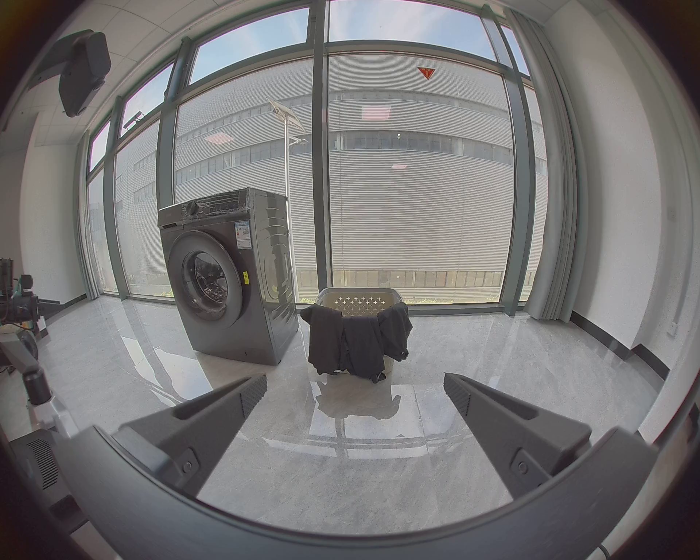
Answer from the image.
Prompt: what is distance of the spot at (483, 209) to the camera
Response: 3.9 feet

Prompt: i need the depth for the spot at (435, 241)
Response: 4.2 feet

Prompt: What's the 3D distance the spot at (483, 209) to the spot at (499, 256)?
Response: 1.3 feet

